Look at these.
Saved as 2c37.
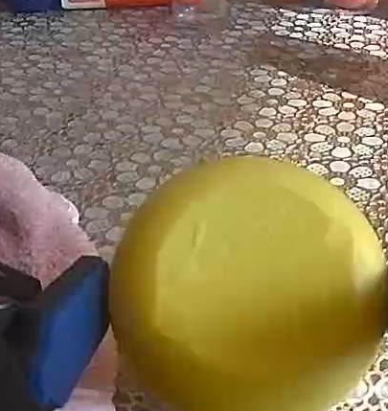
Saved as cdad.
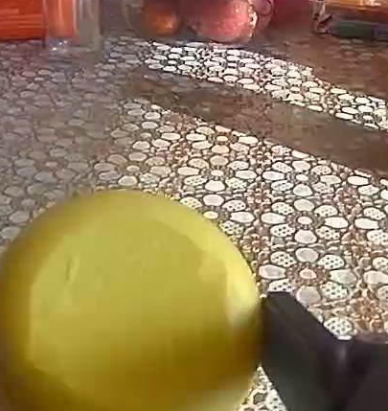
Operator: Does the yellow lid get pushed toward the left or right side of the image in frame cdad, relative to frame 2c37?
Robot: Left
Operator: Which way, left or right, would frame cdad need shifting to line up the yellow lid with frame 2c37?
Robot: Right
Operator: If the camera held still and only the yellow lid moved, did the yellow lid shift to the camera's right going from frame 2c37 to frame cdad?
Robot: No
